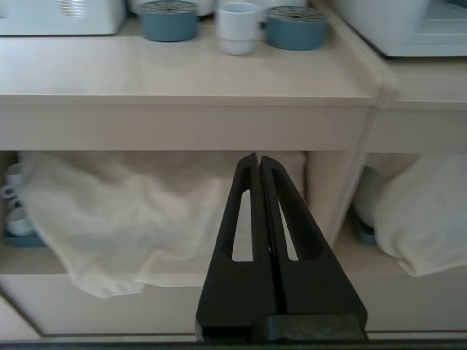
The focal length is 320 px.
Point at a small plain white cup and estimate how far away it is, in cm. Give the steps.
Pixel: (237, 27)
Opposite edges: (215, 26), (260, 31)
Span in pixels = √((260 − 215)² + (31 − 26)²) = 45 px
Actual span ≈ 7.7 cm
Depth = focal length × actual span ÷ span in pixels = 320 × 7.7 ÷ 45 = 54.8 cm
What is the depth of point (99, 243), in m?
0.787
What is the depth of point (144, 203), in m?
0.743
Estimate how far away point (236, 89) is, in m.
0.468
